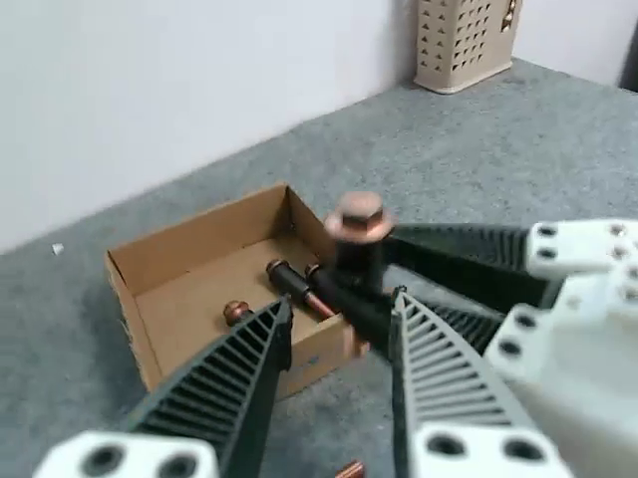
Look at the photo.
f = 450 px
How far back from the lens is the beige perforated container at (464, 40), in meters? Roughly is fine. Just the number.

0.56

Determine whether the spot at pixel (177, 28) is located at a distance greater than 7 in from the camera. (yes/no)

Yes.

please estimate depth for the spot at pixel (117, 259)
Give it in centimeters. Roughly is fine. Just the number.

34

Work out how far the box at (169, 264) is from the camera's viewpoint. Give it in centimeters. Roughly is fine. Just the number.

37

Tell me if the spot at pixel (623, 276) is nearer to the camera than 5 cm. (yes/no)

No.

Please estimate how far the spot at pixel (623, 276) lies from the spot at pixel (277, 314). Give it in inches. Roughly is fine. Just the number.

4

